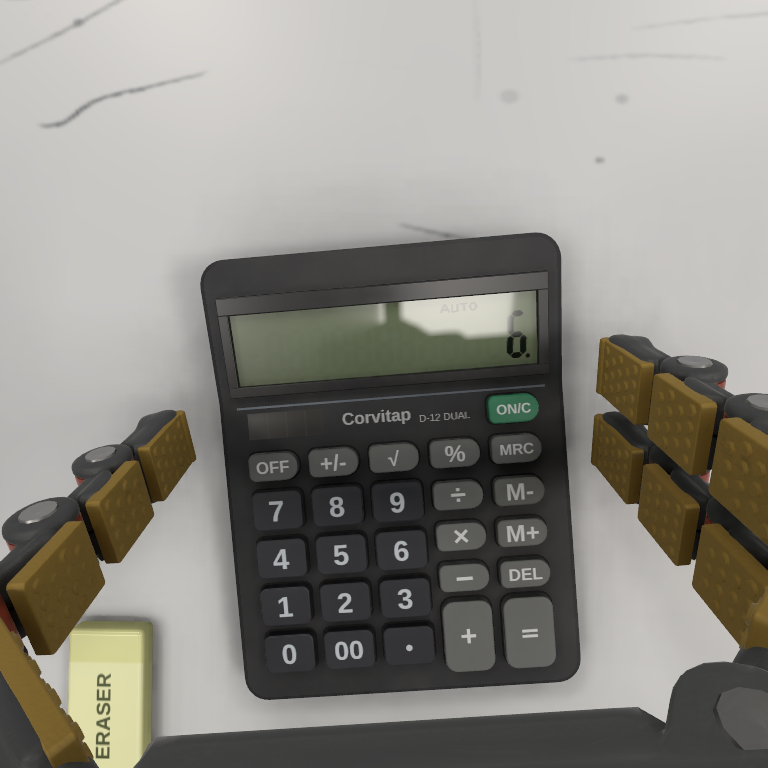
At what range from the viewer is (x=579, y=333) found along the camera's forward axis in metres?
0.19

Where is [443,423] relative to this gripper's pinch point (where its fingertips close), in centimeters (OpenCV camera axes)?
(1.8, 0.2, 0.5)

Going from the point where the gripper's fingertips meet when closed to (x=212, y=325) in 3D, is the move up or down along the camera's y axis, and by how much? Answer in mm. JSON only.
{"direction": "up", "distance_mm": 30}

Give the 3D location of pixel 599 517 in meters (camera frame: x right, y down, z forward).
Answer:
(0.080, 0.049, 0.189)

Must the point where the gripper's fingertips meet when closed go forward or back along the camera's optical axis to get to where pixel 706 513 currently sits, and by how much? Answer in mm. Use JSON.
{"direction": "back", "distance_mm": 48}

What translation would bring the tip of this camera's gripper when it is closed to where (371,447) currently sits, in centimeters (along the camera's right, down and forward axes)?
(-0.6, 1.0, 0.3)

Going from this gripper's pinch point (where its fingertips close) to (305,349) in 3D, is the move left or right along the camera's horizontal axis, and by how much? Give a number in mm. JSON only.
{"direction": "left", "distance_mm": 28}

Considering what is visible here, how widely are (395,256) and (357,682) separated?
0.479 feet

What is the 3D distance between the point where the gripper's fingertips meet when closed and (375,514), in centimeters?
3.4

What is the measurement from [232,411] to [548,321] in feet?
0.36

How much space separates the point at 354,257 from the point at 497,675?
150 millimetres

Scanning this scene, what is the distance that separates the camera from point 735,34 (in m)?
0.19

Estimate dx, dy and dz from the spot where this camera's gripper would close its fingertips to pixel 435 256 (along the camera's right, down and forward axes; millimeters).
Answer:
(14, -52, -5)

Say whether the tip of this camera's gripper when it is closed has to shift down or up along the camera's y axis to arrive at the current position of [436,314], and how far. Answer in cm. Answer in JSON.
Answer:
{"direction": "up", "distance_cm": 3.4}

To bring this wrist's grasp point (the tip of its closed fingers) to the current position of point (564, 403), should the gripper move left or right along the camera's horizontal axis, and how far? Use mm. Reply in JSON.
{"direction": "right", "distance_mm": 65}

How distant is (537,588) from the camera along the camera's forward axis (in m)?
0.17

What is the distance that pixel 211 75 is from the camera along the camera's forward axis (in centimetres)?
19.9

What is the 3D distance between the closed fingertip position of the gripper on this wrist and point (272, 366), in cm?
4.3

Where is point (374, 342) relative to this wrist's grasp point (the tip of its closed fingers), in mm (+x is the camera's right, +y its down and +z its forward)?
(-5, -25, 1)

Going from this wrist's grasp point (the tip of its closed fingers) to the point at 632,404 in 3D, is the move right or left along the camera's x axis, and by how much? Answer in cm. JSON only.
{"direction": "right", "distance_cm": 6.6}
